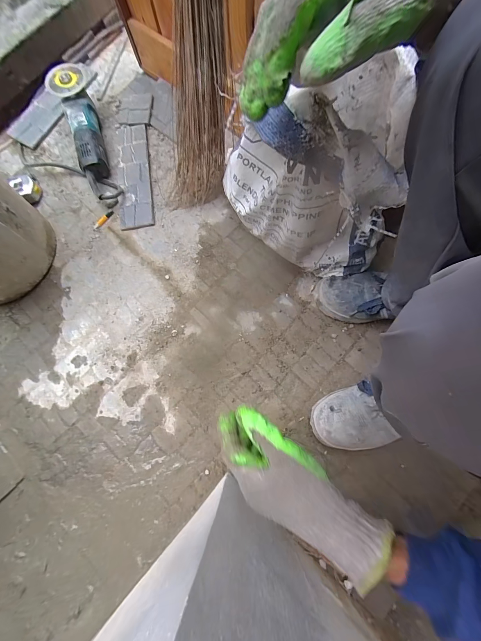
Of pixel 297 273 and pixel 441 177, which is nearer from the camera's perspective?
pixel 441 177

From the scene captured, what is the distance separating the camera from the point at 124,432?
0.501 m

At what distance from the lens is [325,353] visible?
20.74 inches

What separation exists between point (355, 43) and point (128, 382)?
21.88 inches

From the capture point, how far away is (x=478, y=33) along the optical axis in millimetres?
172

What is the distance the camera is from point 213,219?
61.6 centimetres

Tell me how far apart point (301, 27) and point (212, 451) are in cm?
54.8

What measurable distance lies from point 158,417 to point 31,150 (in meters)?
0.757

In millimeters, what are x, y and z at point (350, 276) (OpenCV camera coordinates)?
(211, -85, 505)

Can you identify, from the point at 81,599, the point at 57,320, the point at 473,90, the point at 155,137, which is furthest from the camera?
the point at 155,137

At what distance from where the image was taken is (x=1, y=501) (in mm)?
477

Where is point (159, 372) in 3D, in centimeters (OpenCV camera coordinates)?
(-16.2, 10.5, 53.0)

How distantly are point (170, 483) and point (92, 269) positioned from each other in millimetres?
478

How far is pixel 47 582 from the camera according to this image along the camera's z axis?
44.7 centimetres

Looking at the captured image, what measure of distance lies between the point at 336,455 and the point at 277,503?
276 millimetres

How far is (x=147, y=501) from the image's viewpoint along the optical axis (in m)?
0.469

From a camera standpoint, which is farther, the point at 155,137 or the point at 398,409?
the point at 155,137

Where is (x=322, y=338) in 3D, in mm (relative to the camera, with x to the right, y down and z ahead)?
(166, 37, 534)

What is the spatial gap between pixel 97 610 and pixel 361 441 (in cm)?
51.2

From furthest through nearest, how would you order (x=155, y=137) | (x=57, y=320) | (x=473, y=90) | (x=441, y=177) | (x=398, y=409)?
(x=155, y=137), (x=57, y=320), (x=441, y=177), (x=473, y=90), (x=398, y=409)

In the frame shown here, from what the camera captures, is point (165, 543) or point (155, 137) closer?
point (165, 543)

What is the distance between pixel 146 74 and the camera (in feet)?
2.415

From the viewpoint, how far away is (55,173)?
2.163 feet
